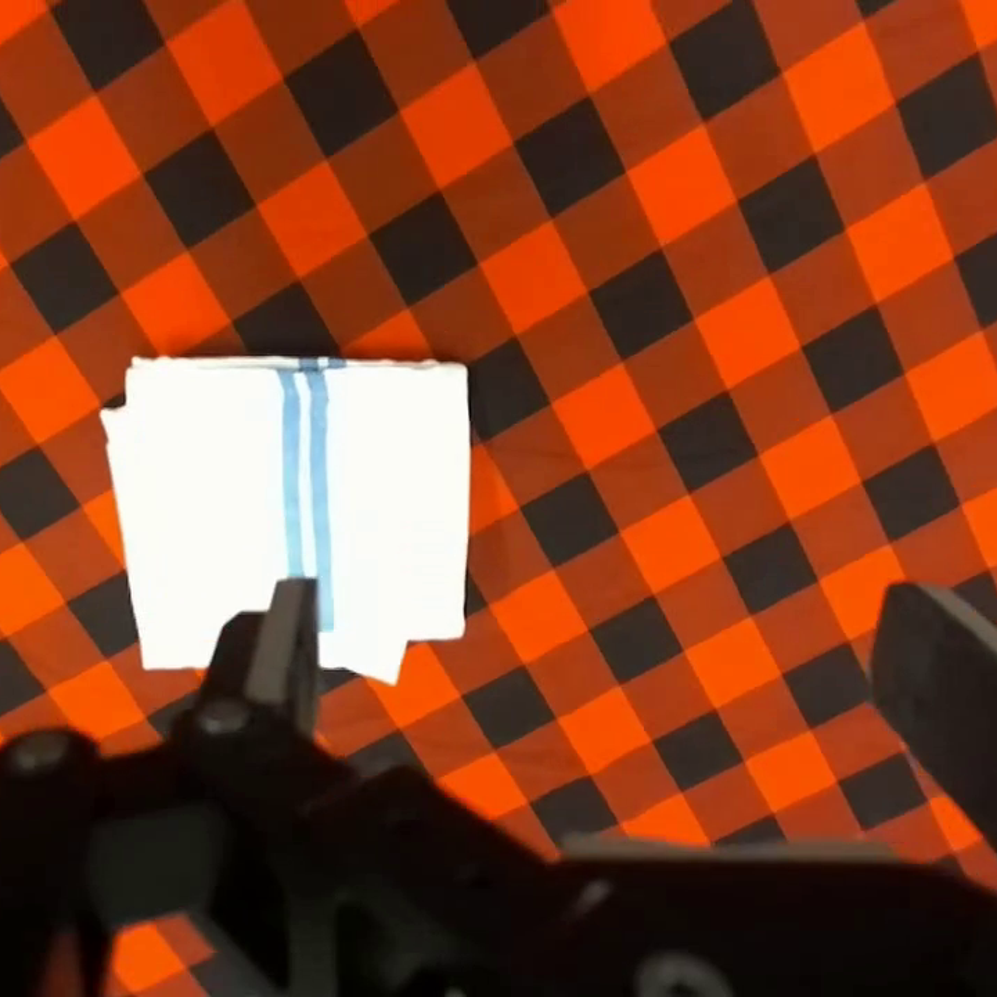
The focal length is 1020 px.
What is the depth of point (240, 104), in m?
0.476
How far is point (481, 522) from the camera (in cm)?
54.2
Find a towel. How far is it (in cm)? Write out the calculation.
Position in the image: (285, 459)
Edges: (119, 512), (468, 524)
Size in pixels = sqrt((468 - 119)^2 + (524 - 512)^2) = 349 px
Actual size: about 18.1 cm
Distance = focal length * actual size / size in pixels = 1020 * 18.1 / 349 = 52.9 cm
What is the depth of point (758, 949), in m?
0.086
